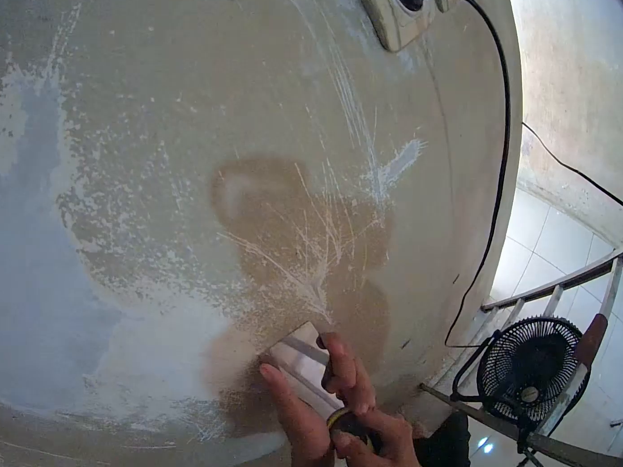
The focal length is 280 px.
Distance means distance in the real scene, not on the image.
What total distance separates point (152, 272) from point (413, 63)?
0.702 feet

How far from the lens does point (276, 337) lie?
7.86 inches

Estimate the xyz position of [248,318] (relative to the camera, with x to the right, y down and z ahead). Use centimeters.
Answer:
(-4.0, 5.5, 17.1)

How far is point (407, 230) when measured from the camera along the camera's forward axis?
0.26 meters

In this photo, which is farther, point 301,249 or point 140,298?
point 301,249

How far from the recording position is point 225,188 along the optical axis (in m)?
0.12

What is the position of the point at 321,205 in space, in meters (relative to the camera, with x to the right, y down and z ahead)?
(0.006, -0.017, 0.168)

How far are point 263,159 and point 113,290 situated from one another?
9.7cm

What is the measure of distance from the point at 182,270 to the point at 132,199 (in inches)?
1.78

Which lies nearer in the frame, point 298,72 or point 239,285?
point 298,72

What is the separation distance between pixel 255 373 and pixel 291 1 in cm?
25.7

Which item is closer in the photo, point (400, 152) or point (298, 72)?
point (298, 72)

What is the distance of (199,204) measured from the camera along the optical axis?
117 millimetres

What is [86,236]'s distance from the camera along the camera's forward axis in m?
0.09

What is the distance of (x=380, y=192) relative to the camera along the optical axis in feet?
0.66

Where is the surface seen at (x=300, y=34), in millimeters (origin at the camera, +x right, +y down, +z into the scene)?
(-1, -96, 108)

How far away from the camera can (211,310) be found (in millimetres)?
149

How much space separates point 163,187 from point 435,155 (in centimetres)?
23.0

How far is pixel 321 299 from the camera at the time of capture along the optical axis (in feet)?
0.70

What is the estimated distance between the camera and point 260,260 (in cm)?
15.5

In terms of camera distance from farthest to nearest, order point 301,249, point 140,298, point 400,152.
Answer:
1. point 400,152
2. point 301,249
3. point 140,298

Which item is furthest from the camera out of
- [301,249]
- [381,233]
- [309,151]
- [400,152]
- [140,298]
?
[381,233]

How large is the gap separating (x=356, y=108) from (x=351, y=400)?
22.3cm
